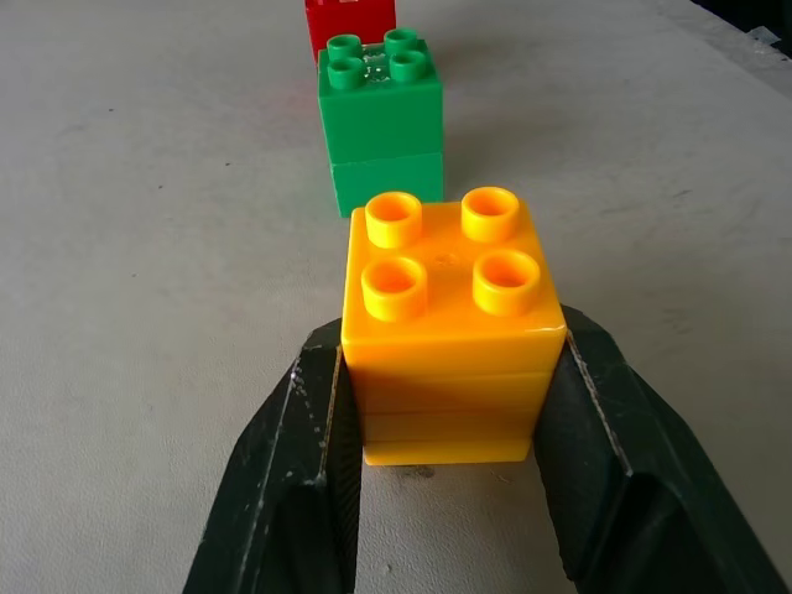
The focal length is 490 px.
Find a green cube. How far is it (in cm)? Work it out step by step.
Location: (380, 89)
Edge pixels: (319, 102), (441, 88)
Apparent size = √((441 - 319)² + (102 - 88)²) = 123 px
Actual size ≈ 3.0 cm
Distance = focal length × actual size / apparent size = 490 × 3.0 / 123 = 12.0 cm
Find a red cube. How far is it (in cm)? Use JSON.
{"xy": [366, 19], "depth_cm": 16.4}
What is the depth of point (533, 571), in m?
0.075
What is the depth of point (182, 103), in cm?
19.9
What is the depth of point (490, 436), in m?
0.084
